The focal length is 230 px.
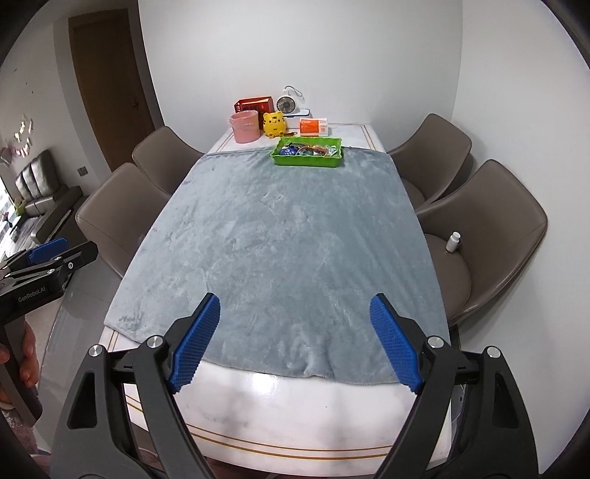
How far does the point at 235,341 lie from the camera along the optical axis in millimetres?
387

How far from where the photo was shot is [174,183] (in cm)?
109.7

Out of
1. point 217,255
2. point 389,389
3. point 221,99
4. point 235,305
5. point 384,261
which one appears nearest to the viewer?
point 389,389

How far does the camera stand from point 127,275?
0.50 metres

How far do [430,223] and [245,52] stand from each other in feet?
4.03

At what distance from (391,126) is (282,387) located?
50.90 inches

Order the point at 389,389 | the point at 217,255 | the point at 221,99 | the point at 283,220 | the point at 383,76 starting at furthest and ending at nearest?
the point at 221,99
the point at 383,76
the point at 283,220
the point at 217,255
the point at 389,389

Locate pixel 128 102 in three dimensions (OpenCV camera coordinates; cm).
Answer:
(-189.8, -153.3, 171.5)

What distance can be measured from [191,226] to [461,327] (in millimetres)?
1338

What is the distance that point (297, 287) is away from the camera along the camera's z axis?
45.9 centimetres

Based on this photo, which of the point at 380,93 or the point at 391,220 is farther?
the point at 380,93

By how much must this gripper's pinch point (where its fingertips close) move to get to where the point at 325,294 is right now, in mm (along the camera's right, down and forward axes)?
(61, 77, 314)

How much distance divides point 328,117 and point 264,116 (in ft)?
1.21

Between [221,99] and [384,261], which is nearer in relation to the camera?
[384,261]

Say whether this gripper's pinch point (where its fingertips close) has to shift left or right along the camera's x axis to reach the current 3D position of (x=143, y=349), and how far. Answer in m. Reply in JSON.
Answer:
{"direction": "left", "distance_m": 0.061}

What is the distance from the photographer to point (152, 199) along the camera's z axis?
34.33 inches

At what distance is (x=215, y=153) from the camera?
0.92m

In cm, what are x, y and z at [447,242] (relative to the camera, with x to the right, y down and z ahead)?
(69.2, 2.2, 86.4)

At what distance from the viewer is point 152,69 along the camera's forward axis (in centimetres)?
86.6

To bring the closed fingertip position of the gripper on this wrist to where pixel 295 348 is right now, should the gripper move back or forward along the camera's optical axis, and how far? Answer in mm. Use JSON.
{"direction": "forward", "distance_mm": 244}

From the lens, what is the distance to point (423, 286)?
0.43m

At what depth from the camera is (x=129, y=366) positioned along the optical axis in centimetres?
6.0

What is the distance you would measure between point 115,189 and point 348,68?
1.22m

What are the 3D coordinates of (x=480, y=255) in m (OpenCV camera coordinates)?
(0.756, 0.075, 0.697)

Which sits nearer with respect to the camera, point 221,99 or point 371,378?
point 371,378

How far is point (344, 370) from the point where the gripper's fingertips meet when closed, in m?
0.30

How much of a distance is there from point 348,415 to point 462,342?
1.02 metres
